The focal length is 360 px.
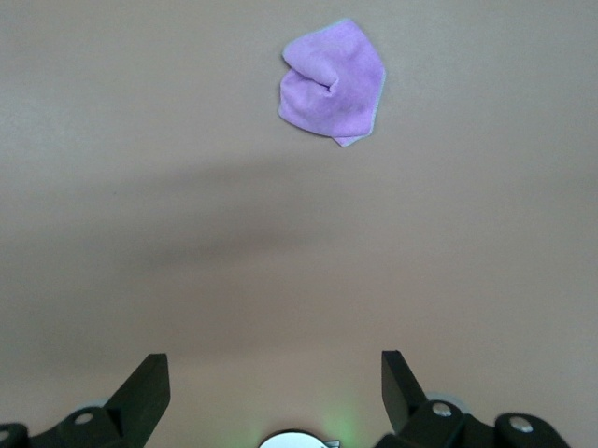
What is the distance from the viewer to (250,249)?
0.573 m

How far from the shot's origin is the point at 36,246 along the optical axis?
0.567 m

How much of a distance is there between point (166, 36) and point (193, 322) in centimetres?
43.8

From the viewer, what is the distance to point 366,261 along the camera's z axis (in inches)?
22.88

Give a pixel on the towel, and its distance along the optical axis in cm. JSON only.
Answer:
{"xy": [334, 86], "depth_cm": 45.8}

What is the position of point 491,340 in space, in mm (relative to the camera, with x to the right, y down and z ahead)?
(333, 202, 630)

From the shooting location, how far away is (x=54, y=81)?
494 millimetres

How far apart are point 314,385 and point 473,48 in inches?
23.45

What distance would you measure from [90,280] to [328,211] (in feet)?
1.323

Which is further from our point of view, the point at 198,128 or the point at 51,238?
the point at 51,238

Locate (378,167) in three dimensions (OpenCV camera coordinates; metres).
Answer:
(0.115, -0.086, 0.537)

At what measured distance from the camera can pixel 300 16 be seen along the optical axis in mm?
477

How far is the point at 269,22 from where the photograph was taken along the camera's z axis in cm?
47.9

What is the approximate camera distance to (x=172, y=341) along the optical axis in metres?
0.622

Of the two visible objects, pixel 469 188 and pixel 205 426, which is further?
pixel 205 426

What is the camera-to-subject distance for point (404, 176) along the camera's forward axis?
54.1cm

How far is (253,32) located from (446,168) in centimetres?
33.4

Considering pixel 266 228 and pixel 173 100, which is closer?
pixel 173 100
